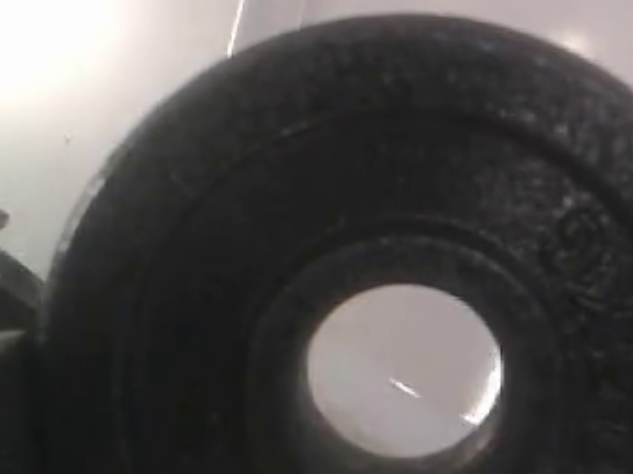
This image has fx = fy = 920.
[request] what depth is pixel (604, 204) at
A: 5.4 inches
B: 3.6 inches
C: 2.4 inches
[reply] B
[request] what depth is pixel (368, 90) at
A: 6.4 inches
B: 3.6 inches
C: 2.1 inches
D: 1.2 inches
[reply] B
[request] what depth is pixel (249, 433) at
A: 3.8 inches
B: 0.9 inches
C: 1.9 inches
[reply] A
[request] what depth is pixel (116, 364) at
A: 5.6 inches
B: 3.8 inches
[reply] B
